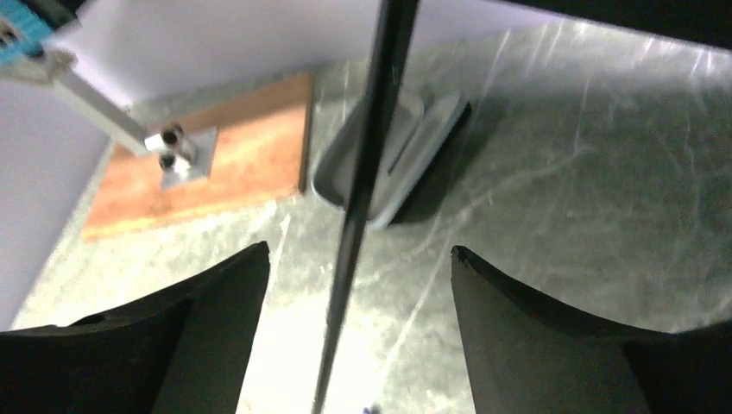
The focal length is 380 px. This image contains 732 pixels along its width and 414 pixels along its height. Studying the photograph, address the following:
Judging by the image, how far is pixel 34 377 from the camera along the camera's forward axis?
0.051 metres

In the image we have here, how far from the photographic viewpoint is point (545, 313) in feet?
0.257

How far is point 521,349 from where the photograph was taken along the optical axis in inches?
3.02

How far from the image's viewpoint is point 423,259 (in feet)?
1.326

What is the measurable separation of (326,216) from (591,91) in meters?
0.341

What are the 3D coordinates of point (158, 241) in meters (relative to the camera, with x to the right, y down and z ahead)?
(-0.335, 0.056, 0.581)

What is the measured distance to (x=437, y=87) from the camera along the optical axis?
50.3 centimetres

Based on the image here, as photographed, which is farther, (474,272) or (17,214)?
(17,214)

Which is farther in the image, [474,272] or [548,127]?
[548,127]

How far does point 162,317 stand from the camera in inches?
2.98

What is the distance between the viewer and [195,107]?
0.707 meters

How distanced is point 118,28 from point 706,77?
833mm

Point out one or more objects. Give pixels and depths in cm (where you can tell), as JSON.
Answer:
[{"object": "grey oval pouch", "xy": [405, 147], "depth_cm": 46.0}, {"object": "shaft", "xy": [372, 155]}]

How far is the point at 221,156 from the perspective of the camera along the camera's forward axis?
1.944 feet

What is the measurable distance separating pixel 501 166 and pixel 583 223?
104 millimetres

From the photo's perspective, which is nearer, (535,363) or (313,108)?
(535,363)

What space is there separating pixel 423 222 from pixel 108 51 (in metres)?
0.679

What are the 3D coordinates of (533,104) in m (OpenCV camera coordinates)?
(0.189, -0.118, 0.436)
